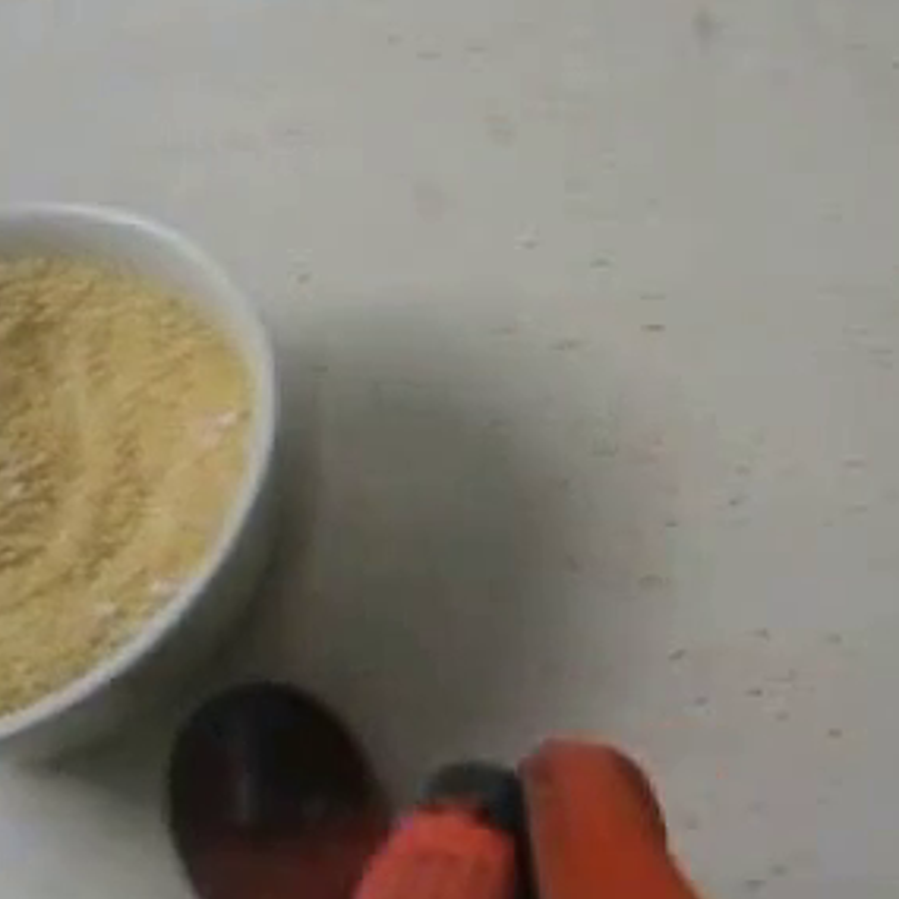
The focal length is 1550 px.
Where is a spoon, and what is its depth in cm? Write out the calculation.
Pixel: (279, 809)
Edge pixels: (191, 882), (380, 788)
Size in pixels = √((380 − 191)² + (882 − 788)²) = 211 px
Actual size ≈ 3.9 cm
Distance from the camera = focal length × actual size / size in pixels = 1550 × 3.9 / 211 = 28.6 cm
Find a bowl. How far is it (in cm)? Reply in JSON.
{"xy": [168, 651], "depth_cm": 27.6}
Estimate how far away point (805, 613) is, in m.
0.303
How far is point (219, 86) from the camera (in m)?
0.426
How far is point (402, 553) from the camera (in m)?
0.330
